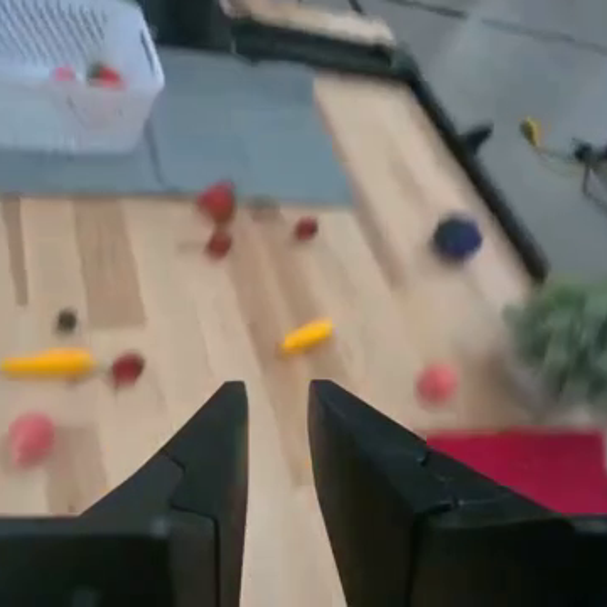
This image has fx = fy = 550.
Would pulling the pink ball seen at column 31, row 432 to the right bring it closer to the centre of the photo?
(a) yes
(b) no
Answer:
(a)
From the camera's spot, on which side of the pink ball should I tell someone to look for the small red fruit seen at column 218, row 196, right or left?
(a) right
(b) left
Answer:
(a)
When painting this scene from back to front, would the small red fruit seen at column 218, row 196 be painted after the pink ball?
(a) yes
(b) no
Answer:
(b)
